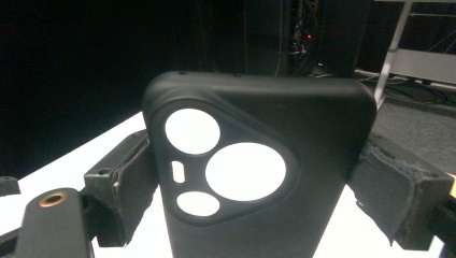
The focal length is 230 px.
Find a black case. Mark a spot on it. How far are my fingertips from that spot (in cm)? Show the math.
Where the fingertips would meet: at (245, 146), depth ≈ 11.2 cm
Black case: at (304, 115), depth ≈ 7.3 cm
Ahead = object depth - fingertip depth = 7.3 - 11.2 = -3.9 cm
Right of the fingertips ≈ 1.5 cm
Down from the fingertips ≈ -1.2 cm
Straight-line distance = sqrt(ahead^2 + right^2 + down^2) = sqrt((-3.9)^2 + 1.5^2 + (-1.2)^2) = 4.3 cm
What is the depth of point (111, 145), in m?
0.474
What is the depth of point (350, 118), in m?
0.073
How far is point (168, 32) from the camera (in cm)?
125.1
